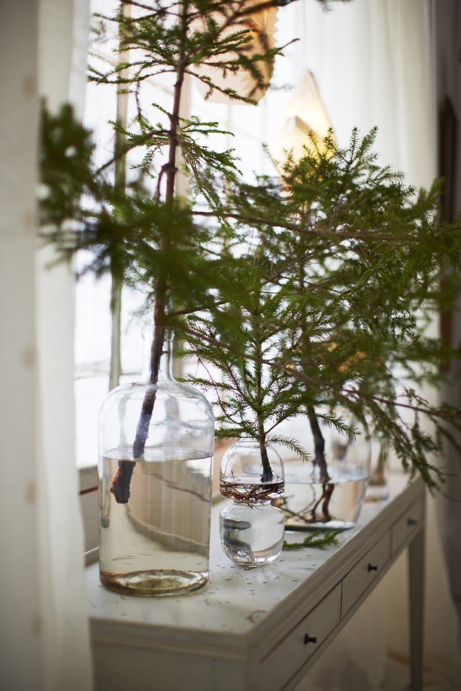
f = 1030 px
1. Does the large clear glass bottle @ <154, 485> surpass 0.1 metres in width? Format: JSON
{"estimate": true}
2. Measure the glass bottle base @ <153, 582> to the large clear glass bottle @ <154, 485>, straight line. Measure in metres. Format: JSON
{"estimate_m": 0.17}
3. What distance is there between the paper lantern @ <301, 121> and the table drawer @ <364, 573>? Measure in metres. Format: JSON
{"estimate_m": 1.03}
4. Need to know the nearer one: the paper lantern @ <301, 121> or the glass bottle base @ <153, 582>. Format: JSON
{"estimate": "glass bottle base"}
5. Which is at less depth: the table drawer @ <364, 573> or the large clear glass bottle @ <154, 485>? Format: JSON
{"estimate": "large clear glass bottle"}
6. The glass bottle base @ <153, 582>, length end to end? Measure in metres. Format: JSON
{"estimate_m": 0.18}
